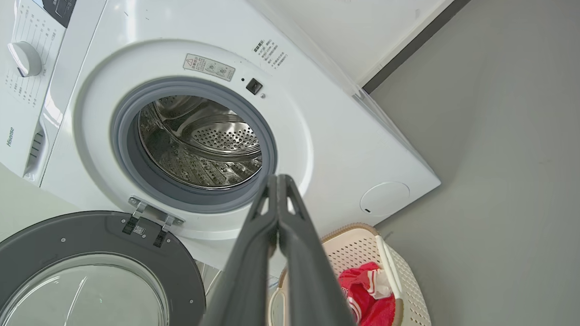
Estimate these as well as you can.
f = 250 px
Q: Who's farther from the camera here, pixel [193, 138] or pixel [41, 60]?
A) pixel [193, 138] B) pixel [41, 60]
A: A)
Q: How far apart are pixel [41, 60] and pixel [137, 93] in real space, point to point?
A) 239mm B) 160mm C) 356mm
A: B)
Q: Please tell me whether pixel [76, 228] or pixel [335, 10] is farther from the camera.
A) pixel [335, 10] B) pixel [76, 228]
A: A)
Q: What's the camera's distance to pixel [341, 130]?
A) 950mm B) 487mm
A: B)
